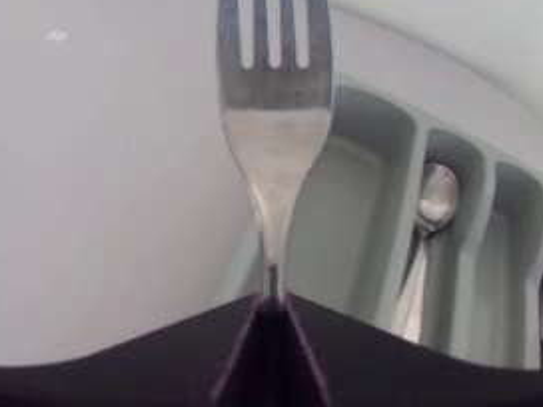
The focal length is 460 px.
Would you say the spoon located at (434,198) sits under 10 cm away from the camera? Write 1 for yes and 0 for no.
0

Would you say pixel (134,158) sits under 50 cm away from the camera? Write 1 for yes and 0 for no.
1

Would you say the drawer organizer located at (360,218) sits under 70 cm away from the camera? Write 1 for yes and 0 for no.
1

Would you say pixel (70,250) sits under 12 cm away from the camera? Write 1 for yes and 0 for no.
0

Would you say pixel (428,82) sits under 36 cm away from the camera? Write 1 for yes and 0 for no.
0

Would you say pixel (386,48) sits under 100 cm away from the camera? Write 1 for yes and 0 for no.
1

